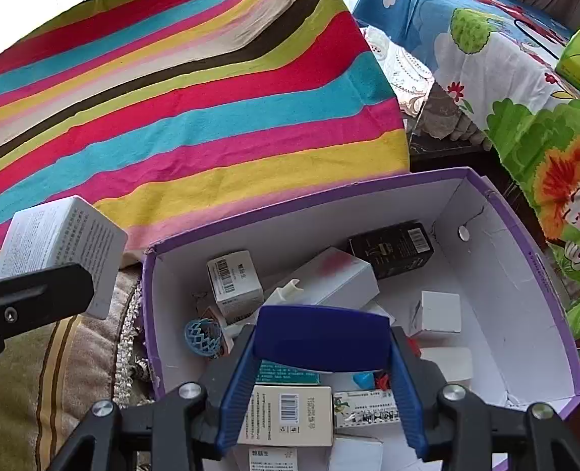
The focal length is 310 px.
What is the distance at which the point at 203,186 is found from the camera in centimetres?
26.8

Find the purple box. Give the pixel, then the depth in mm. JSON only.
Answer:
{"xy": [520, 250], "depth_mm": 220}

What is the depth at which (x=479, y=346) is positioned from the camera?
0.902 ft

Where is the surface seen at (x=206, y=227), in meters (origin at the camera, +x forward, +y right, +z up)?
(0.233, -0.065, 0.007)

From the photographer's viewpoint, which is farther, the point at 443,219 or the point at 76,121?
the point at 76,121

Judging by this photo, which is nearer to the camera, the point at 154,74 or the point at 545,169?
the point at 545,169

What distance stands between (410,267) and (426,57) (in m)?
0.362

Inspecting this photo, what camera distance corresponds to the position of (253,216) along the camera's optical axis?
24.0 centimetres

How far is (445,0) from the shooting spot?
1.083 feet

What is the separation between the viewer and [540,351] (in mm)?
198

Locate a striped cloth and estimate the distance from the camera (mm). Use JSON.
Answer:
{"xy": [157, 99], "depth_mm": 357}

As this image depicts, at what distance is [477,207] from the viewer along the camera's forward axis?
0.265 metres

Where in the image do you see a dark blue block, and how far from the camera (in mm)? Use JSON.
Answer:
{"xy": [324, 338], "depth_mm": 104}

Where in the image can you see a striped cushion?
(32, 391)

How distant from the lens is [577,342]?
209 millimetres

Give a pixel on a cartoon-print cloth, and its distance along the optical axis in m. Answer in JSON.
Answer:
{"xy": [571, 150], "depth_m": 0.219}

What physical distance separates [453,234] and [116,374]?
340 mm

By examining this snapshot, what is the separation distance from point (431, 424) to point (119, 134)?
1.301 ft

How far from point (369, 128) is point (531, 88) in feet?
0.684

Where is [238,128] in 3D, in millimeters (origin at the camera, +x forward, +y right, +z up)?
(309, -55, 111)

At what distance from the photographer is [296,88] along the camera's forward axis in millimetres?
346

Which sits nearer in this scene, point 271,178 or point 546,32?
point 271,178
